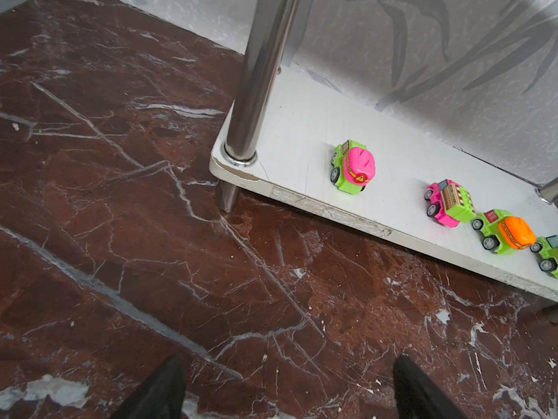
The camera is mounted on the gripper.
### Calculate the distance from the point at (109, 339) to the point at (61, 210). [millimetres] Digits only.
107

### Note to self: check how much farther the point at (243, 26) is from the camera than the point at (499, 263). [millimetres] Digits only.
207

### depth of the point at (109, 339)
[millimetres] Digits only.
186

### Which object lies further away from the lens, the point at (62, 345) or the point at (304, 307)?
point at (304, 307)

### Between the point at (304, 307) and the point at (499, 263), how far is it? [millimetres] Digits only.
211

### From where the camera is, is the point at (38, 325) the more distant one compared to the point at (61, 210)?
Nope.

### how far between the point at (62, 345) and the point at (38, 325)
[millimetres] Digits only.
19

